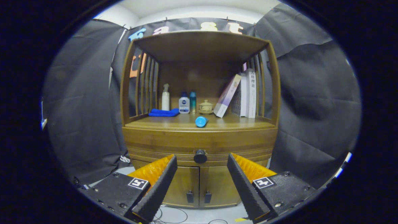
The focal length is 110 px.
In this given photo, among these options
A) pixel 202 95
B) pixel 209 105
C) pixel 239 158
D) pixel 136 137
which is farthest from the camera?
pixel 202 95

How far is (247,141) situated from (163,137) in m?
0.265

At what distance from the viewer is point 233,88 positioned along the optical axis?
1.534 ft

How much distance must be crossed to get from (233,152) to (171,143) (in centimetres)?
20.1

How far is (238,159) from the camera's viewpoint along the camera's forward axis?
11.9 cm

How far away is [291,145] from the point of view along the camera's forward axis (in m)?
0.605

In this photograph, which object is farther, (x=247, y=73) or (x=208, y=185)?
(x=247, y=73)

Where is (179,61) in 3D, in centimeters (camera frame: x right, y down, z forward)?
(-12.5, -36.4, 59.7)

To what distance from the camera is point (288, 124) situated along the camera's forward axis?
0.679 metres

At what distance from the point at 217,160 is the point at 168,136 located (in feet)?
0.597

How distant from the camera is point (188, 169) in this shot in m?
0.324

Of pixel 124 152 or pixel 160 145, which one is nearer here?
pixel 160 145

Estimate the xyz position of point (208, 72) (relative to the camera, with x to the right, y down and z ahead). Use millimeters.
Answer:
(60, -283, 633)

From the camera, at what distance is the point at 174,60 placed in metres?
0.584

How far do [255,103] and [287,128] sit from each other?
1.923 feet

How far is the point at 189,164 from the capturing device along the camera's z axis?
320 millimetres

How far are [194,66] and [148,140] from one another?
0.553m

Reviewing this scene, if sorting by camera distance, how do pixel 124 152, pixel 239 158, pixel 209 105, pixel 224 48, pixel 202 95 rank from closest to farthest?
pixel 239 158
pixel 224 48
pixel 209 105
pixel 202 95
pixel 124 152

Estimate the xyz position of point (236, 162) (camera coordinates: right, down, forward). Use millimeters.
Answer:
(44, 69, 109)

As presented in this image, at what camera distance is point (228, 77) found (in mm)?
637

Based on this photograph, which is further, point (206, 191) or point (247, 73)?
point (247, 73)

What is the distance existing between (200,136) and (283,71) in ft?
3.228

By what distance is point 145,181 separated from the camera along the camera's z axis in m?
0.063
